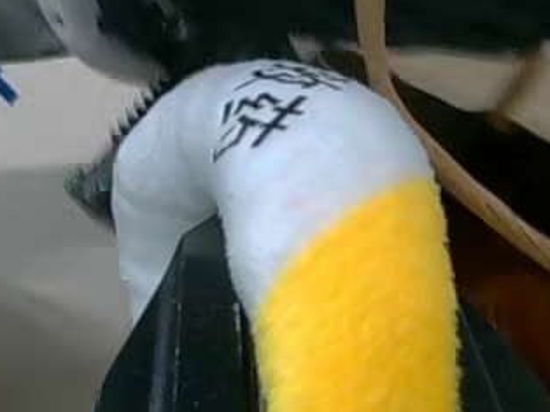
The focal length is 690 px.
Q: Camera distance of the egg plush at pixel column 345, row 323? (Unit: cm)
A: Approximately 5.8 cm.
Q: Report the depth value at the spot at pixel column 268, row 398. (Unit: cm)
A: Somewhere near 5.9 cm.
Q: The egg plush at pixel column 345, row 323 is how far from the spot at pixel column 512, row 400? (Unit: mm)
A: About 18 mm, straight-line.
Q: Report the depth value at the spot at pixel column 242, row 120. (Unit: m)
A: 0.073 m from the camera.
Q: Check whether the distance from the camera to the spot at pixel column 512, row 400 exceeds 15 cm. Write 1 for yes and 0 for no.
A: 0
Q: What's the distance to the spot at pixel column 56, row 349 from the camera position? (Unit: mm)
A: That's 282 mm.
